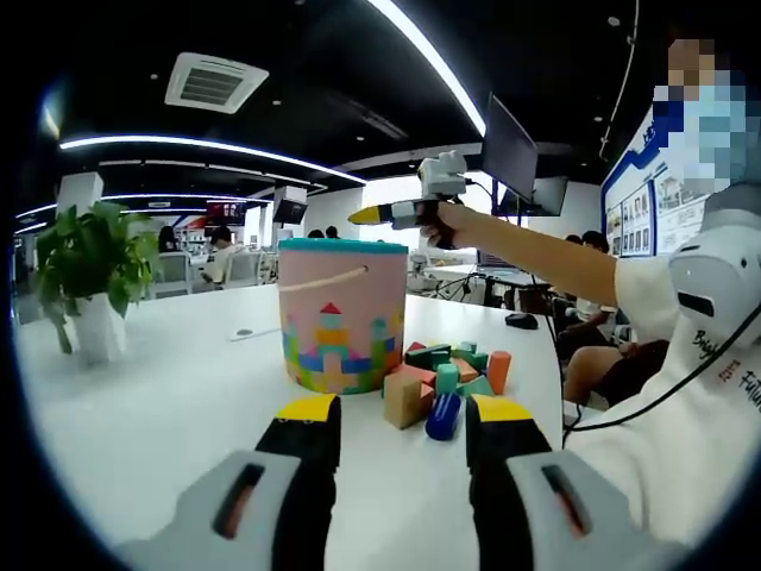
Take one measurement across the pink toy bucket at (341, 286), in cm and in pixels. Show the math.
Actual span ≈ 16.9 cm
Edges: (281, 314), (404, 318)
Span in the image = √((404 − 281)² + (318 − 314)²) = 123 px
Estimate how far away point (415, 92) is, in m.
2.377
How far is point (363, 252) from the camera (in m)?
0.288
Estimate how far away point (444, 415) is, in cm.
23.9
